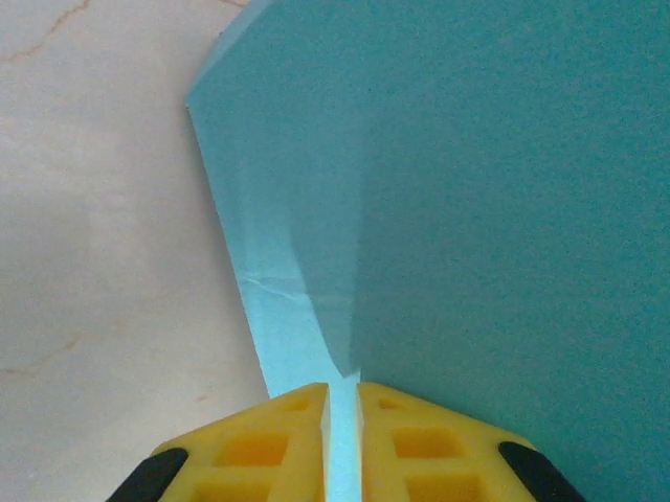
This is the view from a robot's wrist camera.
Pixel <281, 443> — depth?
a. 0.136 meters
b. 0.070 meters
b.

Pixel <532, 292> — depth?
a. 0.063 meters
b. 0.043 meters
a.

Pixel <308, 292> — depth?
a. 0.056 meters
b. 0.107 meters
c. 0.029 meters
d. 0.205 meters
b.

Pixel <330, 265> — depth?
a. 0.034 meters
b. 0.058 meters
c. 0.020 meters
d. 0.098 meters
d.

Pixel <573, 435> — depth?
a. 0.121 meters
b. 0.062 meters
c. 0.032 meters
b.

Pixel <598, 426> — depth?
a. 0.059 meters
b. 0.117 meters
a.

